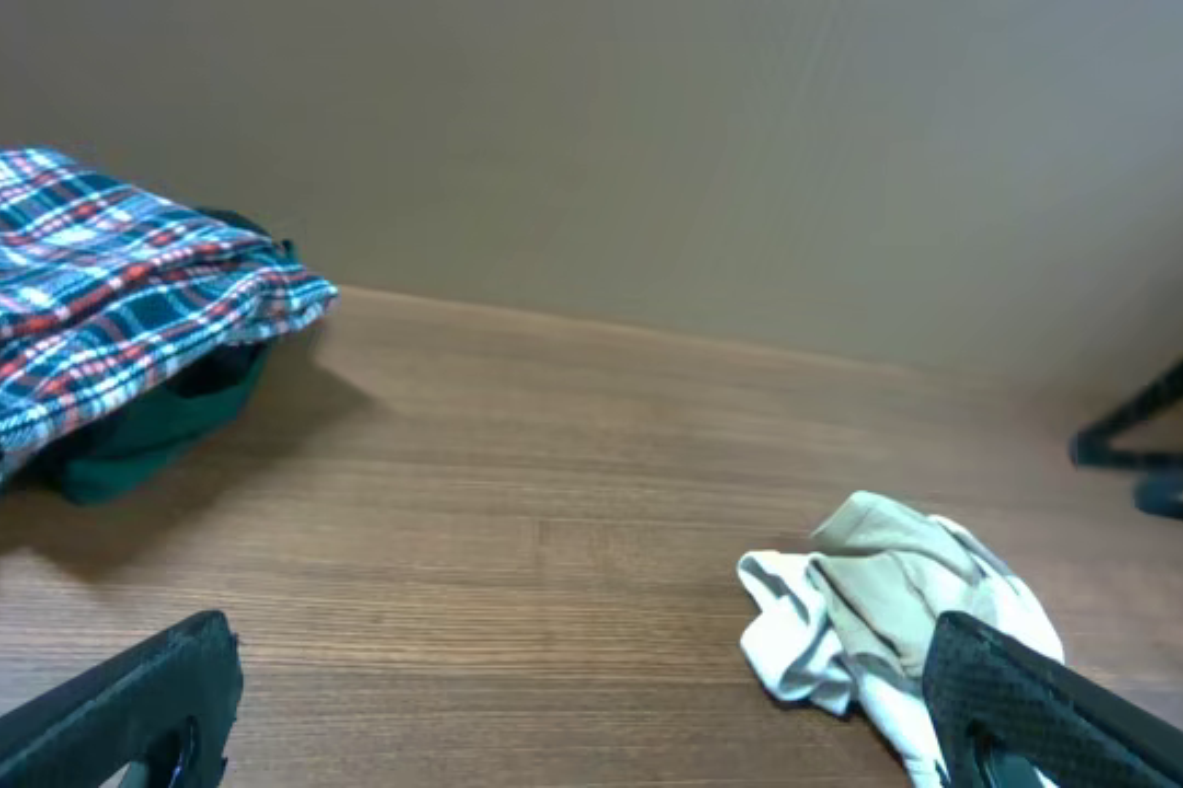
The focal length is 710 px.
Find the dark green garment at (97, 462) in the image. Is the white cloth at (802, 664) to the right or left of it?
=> right
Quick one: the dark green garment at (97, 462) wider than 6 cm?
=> no
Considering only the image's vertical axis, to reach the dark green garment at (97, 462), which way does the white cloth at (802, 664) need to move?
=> up
